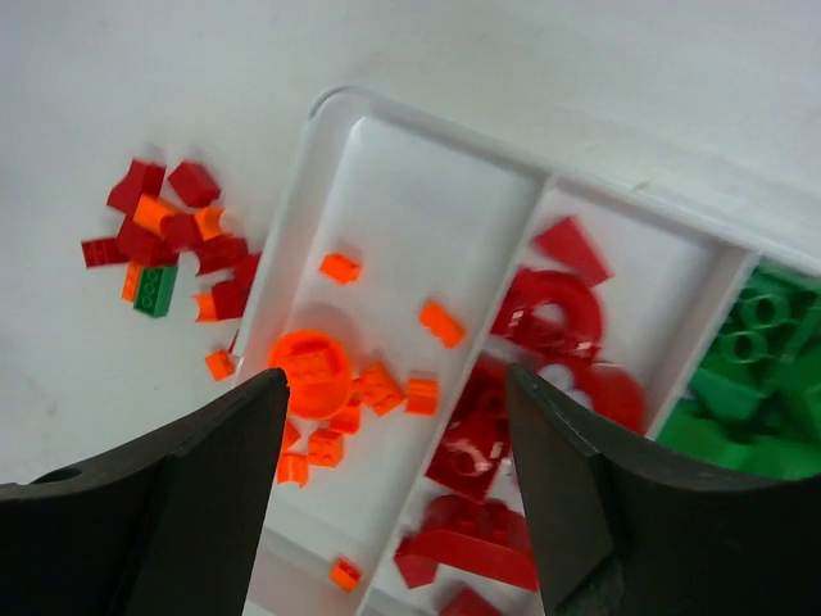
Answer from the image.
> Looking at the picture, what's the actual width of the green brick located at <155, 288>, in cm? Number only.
2.0
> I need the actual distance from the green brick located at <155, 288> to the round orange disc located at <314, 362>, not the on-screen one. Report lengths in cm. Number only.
11.0
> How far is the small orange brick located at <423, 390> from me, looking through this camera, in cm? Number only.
25.7
